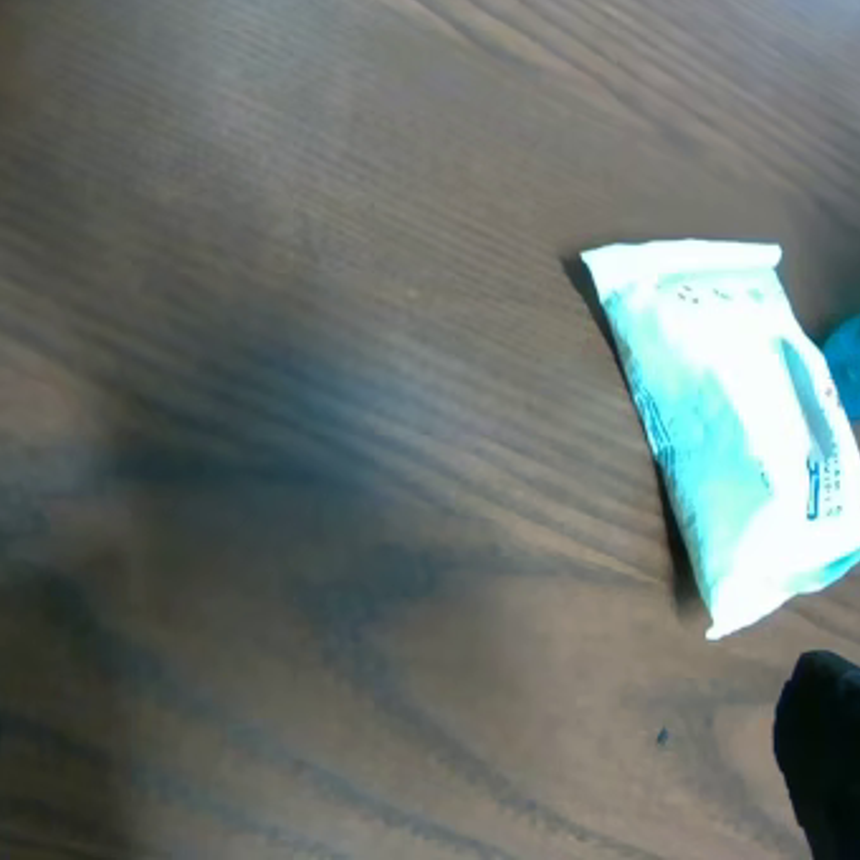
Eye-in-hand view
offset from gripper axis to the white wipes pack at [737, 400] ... 104 millimetres right, 31 millimetres down
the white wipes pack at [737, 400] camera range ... 238 millimetres
